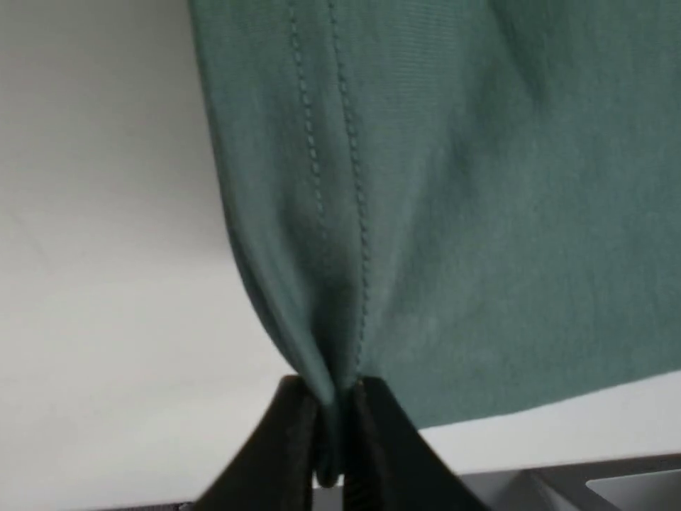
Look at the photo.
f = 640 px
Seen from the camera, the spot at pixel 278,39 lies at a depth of 0.128 m.
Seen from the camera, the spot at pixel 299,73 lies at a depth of 0.129 m.
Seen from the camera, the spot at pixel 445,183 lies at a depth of 0.141 m.
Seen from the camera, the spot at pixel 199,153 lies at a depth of 0.139 m.
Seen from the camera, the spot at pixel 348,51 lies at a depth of 0.129 m.
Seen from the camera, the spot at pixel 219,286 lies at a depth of 0.151 m.
